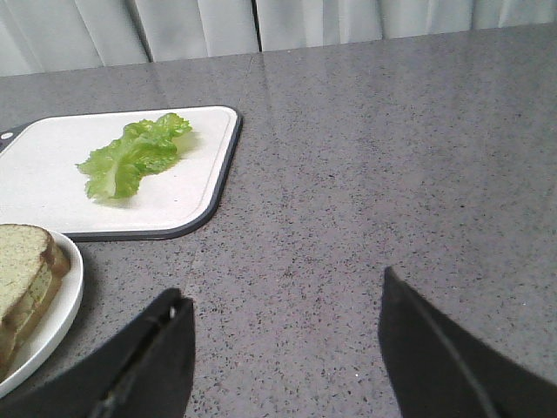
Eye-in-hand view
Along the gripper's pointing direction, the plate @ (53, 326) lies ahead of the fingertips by 0.174 meters.
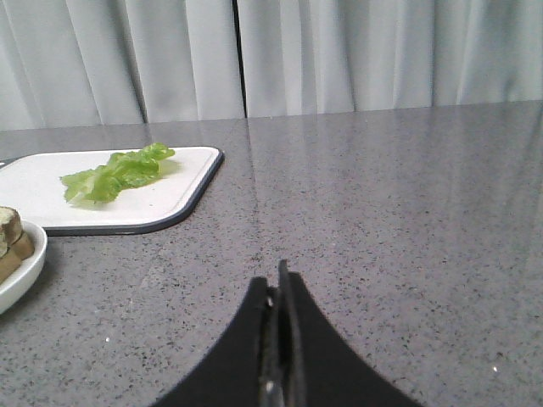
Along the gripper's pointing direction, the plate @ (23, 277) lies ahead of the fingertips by 0.158 meters.
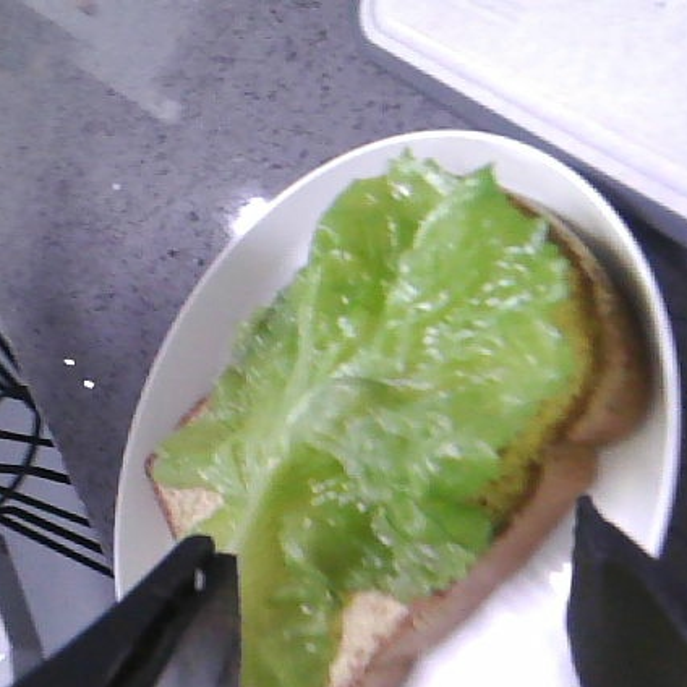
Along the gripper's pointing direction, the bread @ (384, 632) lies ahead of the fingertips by 0.054 meters.
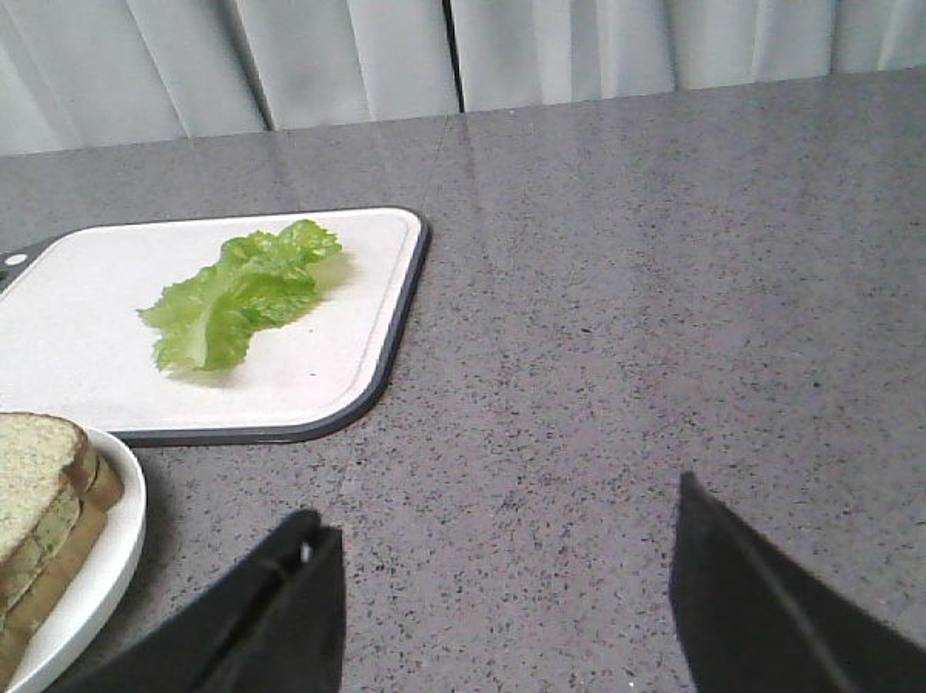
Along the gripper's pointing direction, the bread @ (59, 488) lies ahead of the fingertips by 0.194 meters.
